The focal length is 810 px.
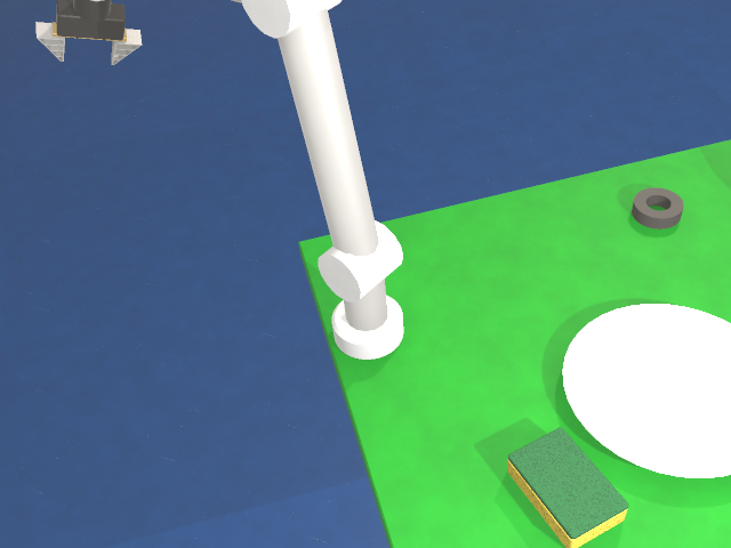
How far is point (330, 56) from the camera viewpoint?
742 mm

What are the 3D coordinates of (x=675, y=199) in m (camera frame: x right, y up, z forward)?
(0.416, 0.100, 1.103)

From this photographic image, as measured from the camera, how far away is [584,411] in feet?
2.889

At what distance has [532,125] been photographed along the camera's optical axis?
271.9 cm

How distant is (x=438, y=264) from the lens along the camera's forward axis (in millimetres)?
1078

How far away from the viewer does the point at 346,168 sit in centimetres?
80.9

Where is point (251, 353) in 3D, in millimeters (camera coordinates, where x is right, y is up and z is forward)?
(-297, -207, 2118)

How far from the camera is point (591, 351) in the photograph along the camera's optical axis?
3.089 feet

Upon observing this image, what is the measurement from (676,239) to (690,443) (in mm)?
319

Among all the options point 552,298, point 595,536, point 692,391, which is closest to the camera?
point 595,536

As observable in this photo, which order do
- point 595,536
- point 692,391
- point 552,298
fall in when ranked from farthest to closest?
point 552,298
point 692,391
point 595,536

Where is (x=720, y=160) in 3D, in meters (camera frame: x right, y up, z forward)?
(0.509, 0.163, 1.182)

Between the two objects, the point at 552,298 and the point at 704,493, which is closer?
the point at 704,493

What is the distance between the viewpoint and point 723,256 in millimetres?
1048

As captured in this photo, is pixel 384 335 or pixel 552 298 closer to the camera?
pixel 384 335

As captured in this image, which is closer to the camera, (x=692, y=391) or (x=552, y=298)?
(x=692, y=391)

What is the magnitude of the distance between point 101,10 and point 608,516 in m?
0.822

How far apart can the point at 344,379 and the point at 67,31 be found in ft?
1.863

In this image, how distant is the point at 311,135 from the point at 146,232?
5.946 feet

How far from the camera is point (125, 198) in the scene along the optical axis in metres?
2.618

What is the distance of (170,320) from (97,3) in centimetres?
132.9

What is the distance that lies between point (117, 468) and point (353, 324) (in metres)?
1.170

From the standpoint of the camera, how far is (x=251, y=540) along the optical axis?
1.749 m
